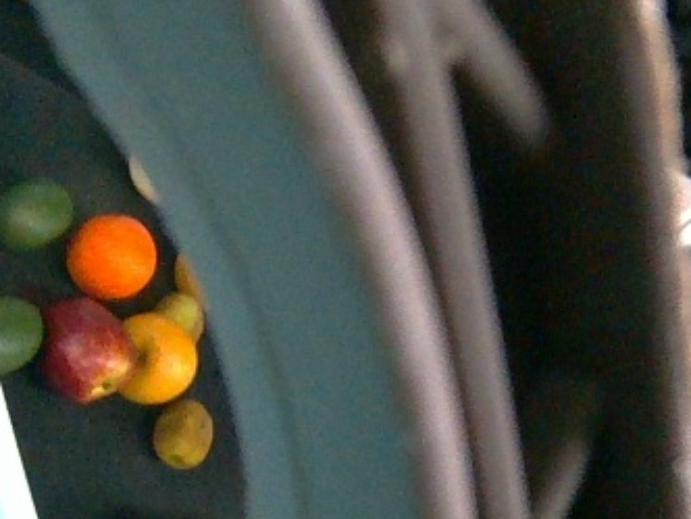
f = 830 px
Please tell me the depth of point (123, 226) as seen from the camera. 75 cm.
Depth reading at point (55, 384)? 66 cm.
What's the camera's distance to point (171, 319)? 76 cm.
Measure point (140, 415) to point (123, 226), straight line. 18 cm.
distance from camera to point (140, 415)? 77 cm.
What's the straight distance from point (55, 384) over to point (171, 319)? 13 cm.
